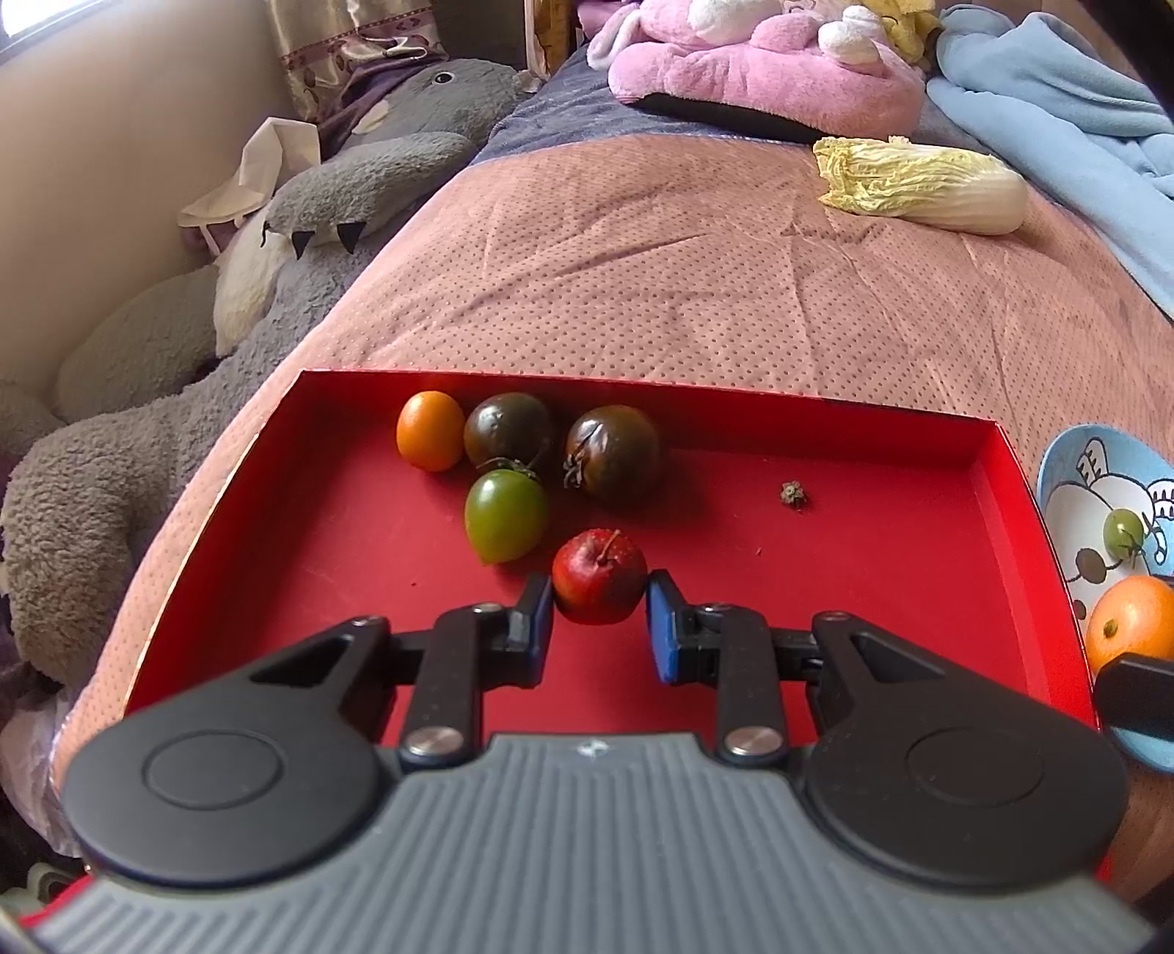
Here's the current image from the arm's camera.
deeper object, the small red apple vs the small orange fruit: the small orange fruit
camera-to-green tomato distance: 18 cm
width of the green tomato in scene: 3 cm
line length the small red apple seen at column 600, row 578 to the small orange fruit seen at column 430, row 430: 10 cm
